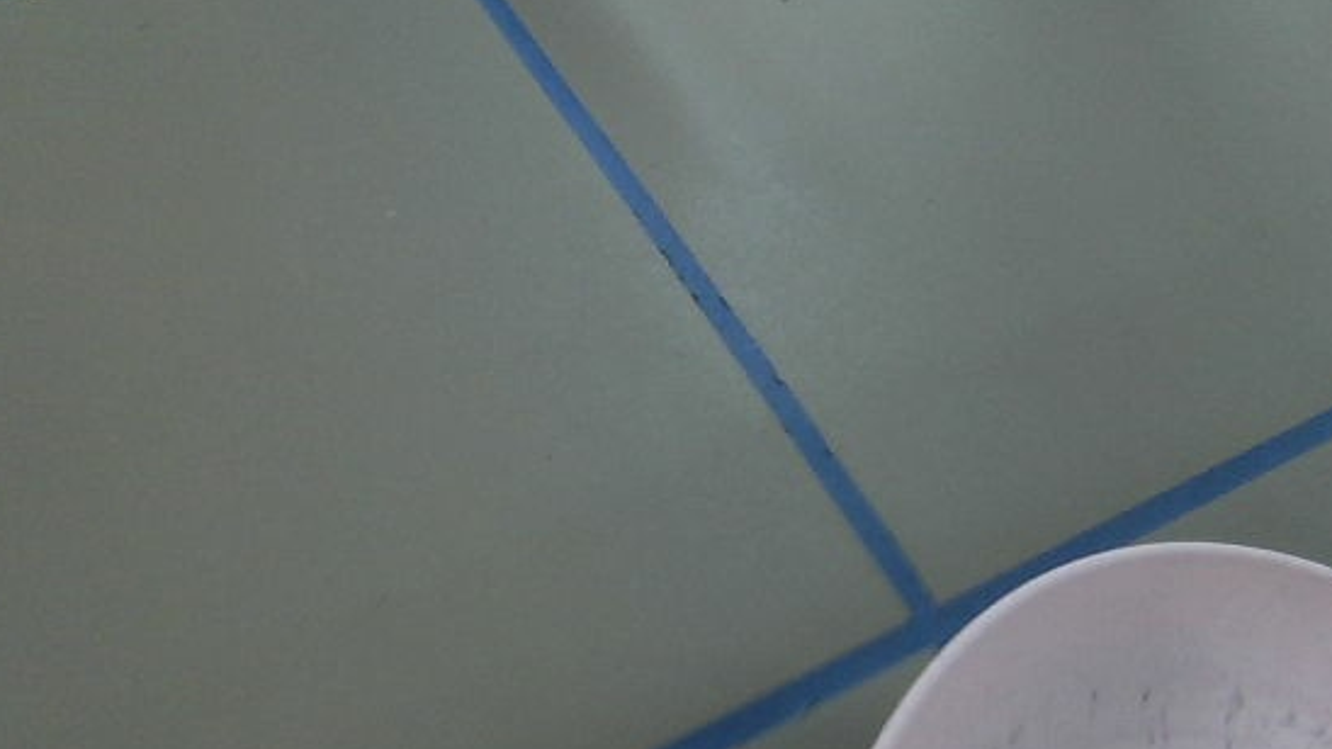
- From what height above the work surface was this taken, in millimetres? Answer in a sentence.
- It's 295mm up.
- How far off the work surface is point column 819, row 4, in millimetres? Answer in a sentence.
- Its height is 0mm.
